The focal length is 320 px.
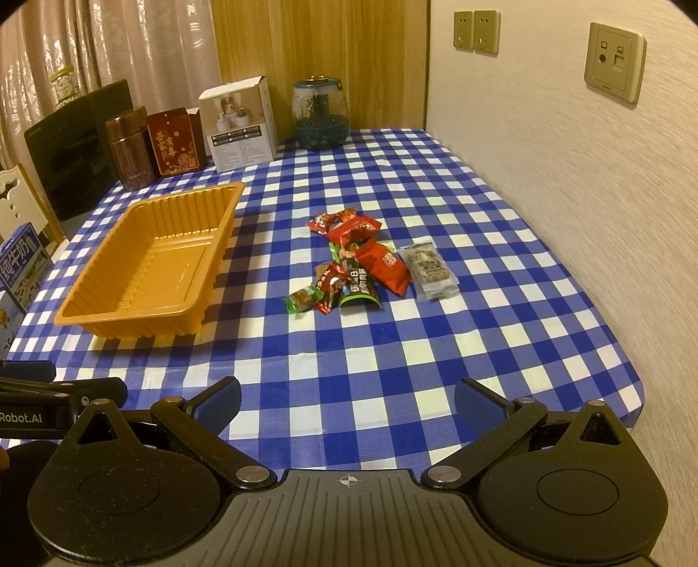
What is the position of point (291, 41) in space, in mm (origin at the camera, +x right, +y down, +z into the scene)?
(-131, -607, 573)

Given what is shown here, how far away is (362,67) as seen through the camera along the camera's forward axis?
64.9cm

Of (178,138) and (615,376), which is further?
(178,138)

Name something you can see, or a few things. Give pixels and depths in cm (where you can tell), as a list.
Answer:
- white box (238, 124): 58.6 cm
- glass jar (321, 114)
- empty orange tray (144, 266): 43.5 cm
- blue checked tablecloth (436, 349): 31.1 cm

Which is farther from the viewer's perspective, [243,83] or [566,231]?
[243,83]

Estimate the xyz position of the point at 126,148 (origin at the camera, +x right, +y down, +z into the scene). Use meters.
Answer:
(-0.516, -0.359, 0.569)

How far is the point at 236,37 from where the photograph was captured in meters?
0.536

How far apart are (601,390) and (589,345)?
5.9 cm

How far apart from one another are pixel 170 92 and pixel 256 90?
3.837ft

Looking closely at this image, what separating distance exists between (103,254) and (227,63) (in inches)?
21.36

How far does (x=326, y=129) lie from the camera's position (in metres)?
0.646

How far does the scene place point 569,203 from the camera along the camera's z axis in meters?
0.353

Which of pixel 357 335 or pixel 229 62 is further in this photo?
pixel 229 62

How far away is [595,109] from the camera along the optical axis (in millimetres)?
253

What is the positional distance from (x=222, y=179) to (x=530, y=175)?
59.4 cm

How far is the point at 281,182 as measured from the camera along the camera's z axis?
58.9 cm

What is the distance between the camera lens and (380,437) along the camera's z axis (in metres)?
0.253

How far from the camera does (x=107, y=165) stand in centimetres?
73.6
